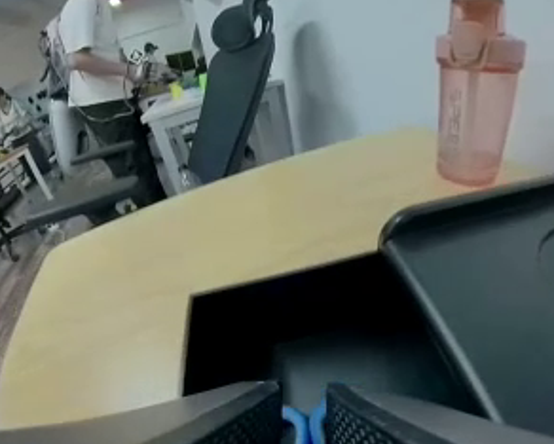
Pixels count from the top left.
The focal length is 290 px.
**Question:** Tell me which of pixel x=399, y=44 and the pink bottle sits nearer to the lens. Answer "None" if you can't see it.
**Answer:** The pink bottle

